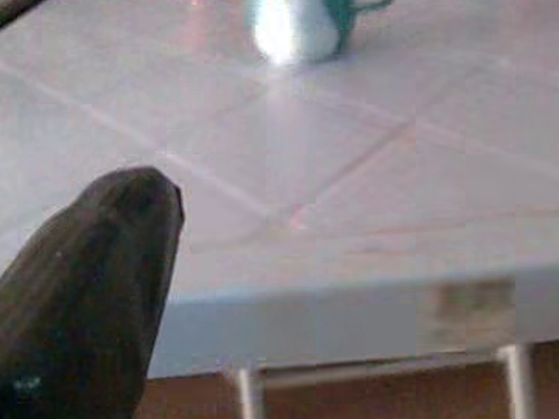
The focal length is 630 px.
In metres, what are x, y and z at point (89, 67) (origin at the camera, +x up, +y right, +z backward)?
(0.108, -0.144, -0.479)

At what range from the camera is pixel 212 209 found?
27.2cm

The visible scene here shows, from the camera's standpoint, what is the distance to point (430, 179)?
26.9 centimetres

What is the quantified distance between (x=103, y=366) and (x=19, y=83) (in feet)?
1.462

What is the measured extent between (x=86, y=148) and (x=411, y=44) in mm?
232

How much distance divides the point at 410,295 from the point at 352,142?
107 millimetres

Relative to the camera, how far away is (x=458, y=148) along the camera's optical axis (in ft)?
0.952

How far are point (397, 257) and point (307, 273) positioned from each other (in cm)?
3.3

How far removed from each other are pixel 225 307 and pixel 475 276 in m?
0.089

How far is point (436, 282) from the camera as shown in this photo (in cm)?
22.1

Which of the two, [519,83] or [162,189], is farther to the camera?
[519,83]

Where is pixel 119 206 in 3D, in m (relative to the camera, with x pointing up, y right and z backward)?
(0.001, -0.021, -0.083)

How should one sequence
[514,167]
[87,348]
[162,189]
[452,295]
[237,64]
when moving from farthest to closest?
[237,64], [514,167], [452,295], [162,189], [87,348]

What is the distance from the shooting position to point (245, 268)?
9.20 inches

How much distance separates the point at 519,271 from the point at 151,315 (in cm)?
16.3

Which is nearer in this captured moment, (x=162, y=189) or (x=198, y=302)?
(x=162, y=189)

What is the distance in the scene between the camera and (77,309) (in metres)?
0.067

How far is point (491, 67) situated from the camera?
0.377 meters

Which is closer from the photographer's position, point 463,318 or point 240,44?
point 463,318

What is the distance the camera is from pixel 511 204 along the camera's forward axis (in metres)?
0.245

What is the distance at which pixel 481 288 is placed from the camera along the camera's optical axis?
0.727ft

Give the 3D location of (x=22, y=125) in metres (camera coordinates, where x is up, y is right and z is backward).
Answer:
(0.052, -0.157, -0.389)

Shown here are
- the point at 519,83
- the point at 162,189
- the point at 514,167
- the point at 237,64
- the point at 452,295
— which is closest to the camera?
the point at 162,189
